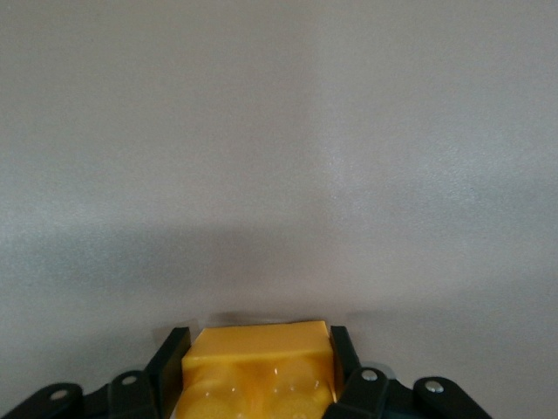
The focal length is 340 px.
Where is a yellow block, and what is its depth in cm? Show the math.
Pixel: (268, 371)
Opposite edges: (183, 370), (333, 370)
Size in the image = 333 - 183 = 150 px
Actual size ~ 6.1 cm
Depth = focal length * actual size / size in the image = 340 * 6.1 / 150 = 13.8 cm
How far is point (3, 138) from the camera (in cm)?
17.2
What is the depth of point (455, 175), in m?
0.177
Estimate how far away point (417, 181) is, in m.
0.177
